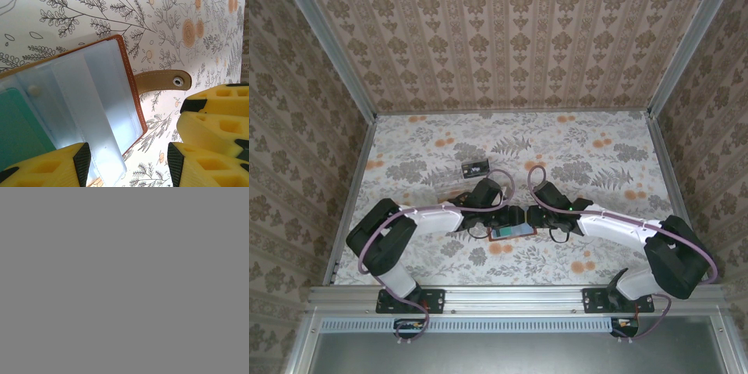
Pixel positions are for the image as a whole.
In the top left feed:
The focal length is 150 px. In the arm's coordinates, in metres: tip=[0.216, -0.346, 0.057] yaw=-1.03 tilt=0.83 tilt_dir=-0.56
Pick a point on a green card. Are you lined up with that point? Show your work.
Green card: pixel (17, 124)
Spot straight below the gripper: (100, 136)
Gap right in the picture ≈ -0.051 m
Gap up in the picture ≈ 0.020 m
Picture right, in the arm's axes = (cos(yaw), sin(yaw)) = (cos(-1.03), sin(-1.03)) = (0.515, -0.857)
Picture up, in the arm's axes = (-sin(yaw), cos(yaw)) = (0.857, 0.515)
Move = gap right · picture right + gap up · picture up = -0.051 · (0.515, -0.857) + 0.020 · (0.857, 0.515) = (-0.009, 0.054) m
Target = tip + move = (0.216, -0.346) + (-0.009, 0.054) = (0.207, -0.292) m
Distance to move = √((-0.009)² + 0.054²) = 0.055 m
Lined up (within 0.02 m)? 0.055 ≥ 0.02, so no
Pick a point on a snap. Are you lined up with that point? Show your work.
Snap: pixel (178, 81)
Spot straight below the gripper: (100, 136)
Gap right in the picture ≈ 0.062 m
Gap up in the picture ≈ 0.040 m
Picture right, in the arm's axes = (cos(yaw), sin(yaw)) = (cos(-1.03), sin(-1.03)) = (0.515, -0.857)
Picture up, in the arm's axes = (-sin(yaw), cos(yaw)) = (0.857, 0.515)
Move = gap right · picture right + gap up · picture up = 0.062 · (0.515, -0.857) + 0.040 · (0.857, 0.515) = (0.066, -0.033) m
Target = tip + move = (0.216, -0.346) + (0.066, -0.033) = (0.282, -0.379) m
Distance to move = √(0.066² + (-0.033)²) = 0.074 m
Lined up (within 0.02 m)? 0.074 ≥ 0.02, so no
